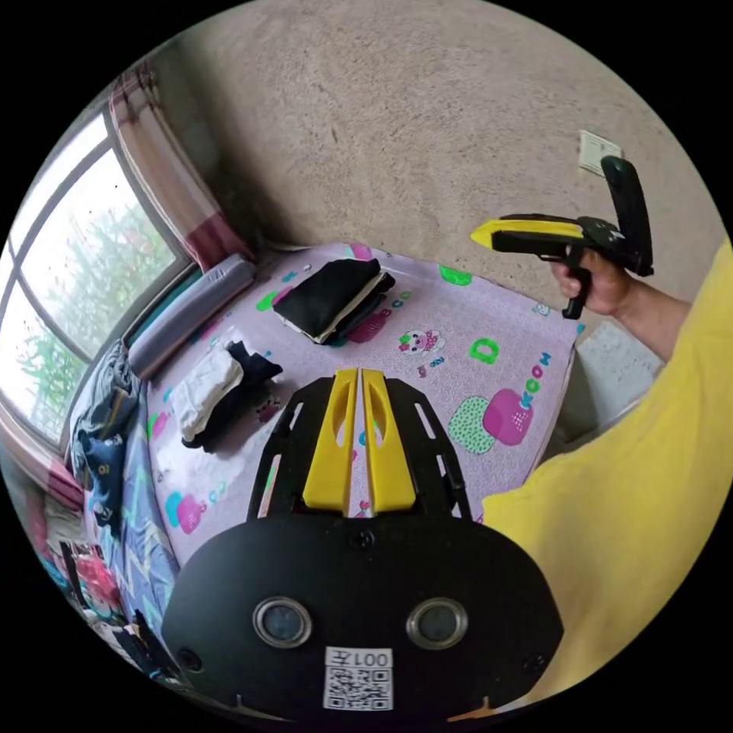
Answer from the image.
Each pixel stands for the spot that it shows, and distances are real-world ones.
est. distance pixel (473,253) to pixel (192,299) ... 1.62 metres
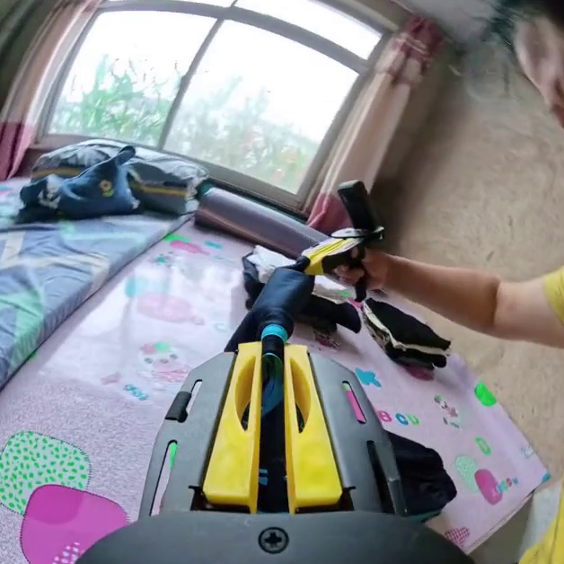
est. distance pixel (445,350) to pixel (167,168) ... 1.85 metres
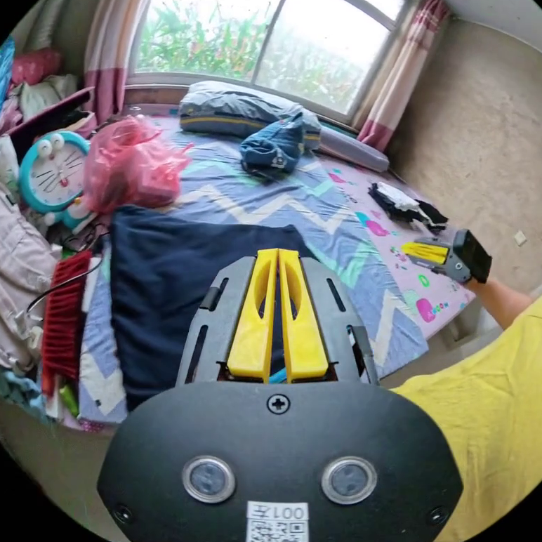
est. distance pixel (283,170) to pixel (439,139) ... 2.32 metres
